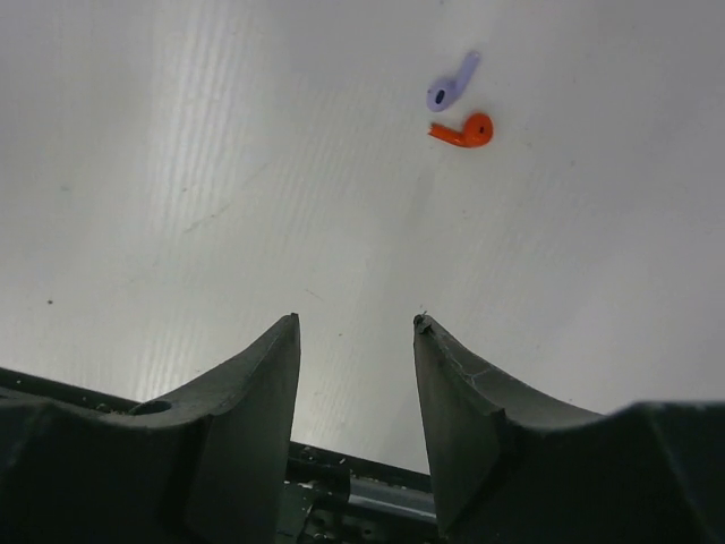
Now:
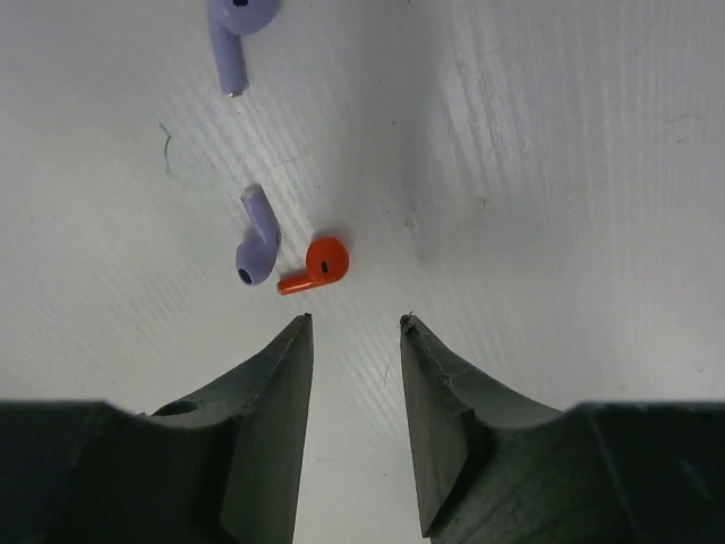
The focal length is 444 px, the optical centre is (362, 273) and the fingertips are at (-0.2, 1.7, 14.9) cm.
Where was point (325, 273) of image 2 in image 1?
[480, 134]
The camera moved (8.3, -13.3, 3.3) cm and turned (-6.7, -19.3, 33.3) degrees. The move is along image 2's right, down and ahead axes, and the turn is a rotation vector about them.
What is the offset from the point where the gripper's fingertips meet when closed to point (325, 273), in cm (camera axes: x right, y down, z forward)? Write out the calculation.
In image 1: (480, 134)
Lens distortion: small
Without the rotation = (480, 134) rotated by (6.7, 19.3, -33.3) degrees = (527, -43)
Shift in y = -43 - 273 = -316 px
Pixels from centre = -43 - 273 = -316 px
Depth = (focal length * move down - pixels from centre * move ahead) / shift = (444 * (-13.3) - (-316) * 3.3) / (-316) = (-5905.2 - (-1042.8)) / (-316) = -4862.4 / (-316) = 15.4 cm
Right of the camera = (x - centre x) * depth / focal length = (325 - 362) * 15.4 / 444 = -1.3 cm
Down from the camera = (y - centre y) * depth / focal length = (273 - 273) * 15.4 / 444 = 0.0 cm
From the fingertips = (right, down, depth) - fingertips = (-1.3, 0.0, 15.4) - (-0.2, 1.7, 14.9) = (-1.1, -1.7, 0.5) cm
Between the fingers? no
